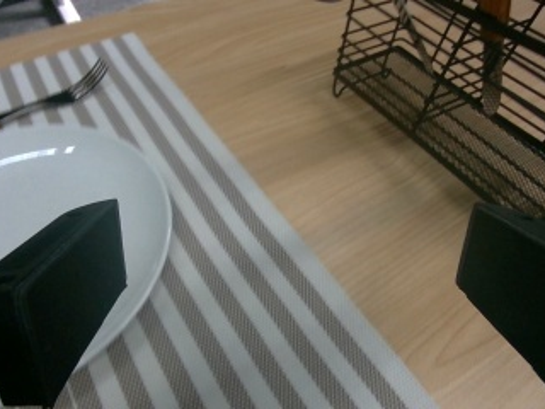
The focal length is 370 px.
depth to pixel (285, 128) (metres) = 0.323
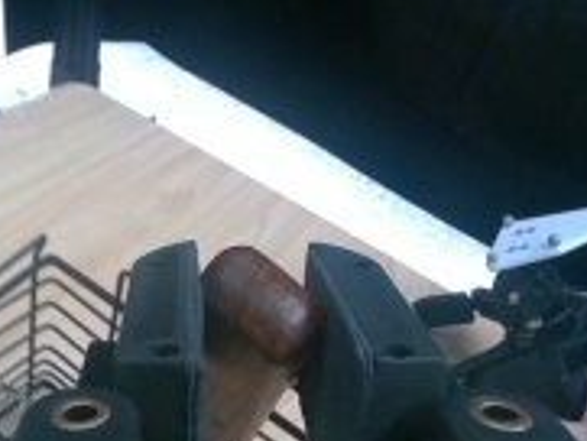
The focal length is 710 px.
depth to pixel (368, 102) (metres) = 1.415
